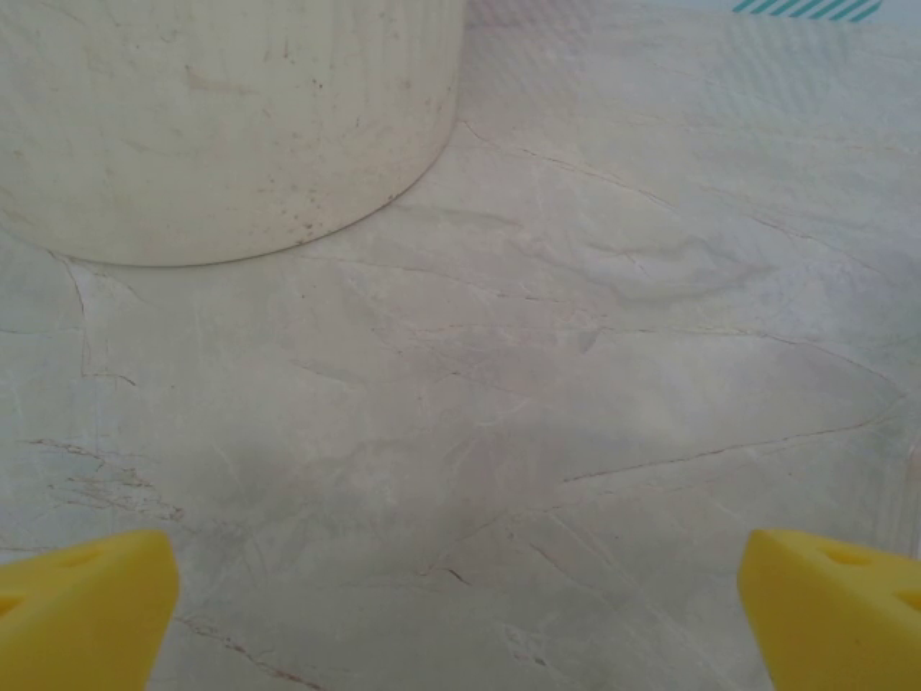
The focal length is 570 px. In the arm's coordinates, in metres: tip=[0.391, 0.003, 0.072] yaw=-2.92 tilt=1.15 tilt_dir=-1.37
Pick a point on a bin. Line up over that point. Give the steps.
Bin: at (216, 115)
Where the gripper would land: (445, 640)
Error right in the image ≈ -0.068 m
Error up in the image ≈ 0.123 m
Image right, in the arm's axes = (cos(yaw), sin(yaw)) = (cos(-2.92), sin(-2.92)) = (-0.976, -0.220)
Image up, in the arm's axes = (-sin(yaw), cos(yaw)) = (0.220, -0.976)
Move = error right × image right + error up × image up = -0.068 × (-0.976, -0.220) + 0.123 × (0.220, -0.976) = (0.093, -0.105) m
New position = tip + move = (0.391, 0.003) + (0.093, -0.105) = (0.484, -0.102) m
Distance to move = √(0.093² + (-0.105)²) = 0.140 m
Lined up before moving (within 0.02 m)? 0.140 ≥ 0.02, so no
